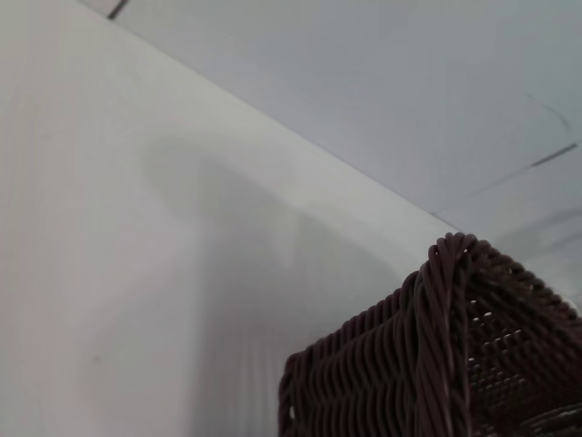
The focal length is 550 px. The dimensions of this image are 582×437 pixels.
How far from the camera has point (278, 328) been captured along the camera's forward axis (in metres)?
0.346

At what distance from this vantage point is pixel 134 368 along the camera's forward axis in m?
0.260

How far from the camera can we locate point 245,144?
1.332 ft

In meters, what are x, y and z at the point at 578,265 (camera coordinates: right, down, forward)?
(0.367, 0.056, 0.699)

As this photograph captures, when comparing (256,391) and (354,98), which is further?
(354,98)

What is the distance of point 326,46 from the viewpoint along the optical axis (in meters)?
0.381

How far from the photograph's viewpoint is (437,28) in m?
0.363

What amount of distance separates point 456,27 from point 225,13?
149 millimetres

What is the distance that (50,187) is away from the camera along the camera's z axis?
27.3 centimetres

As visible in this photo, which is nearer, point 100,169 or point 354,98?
point 100,169

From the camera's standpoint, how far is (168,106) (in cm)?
36.4

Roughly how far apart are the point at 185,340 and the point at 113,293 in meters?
0.046

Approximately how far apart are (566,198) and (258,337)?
388mm

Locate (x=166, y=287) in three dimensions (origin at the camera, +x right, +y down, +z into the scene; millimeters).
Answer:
(-63, 36, 298)

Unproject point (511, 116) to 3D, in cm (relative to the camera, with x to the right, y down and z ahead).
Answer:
(17.9, -8.3, 44.2)

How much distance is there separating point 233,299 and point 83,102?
141mm

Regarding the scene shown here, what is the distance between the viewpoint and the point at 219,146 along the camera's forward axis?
0.383m

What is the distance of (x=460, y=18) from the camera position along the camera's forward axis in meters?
0.355

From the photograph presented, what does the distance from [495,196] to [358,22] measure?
27.6 centimetres

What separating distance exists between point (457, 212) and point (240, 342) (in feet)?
1.145

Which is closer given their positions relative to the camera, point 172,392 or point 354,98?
point 172,392
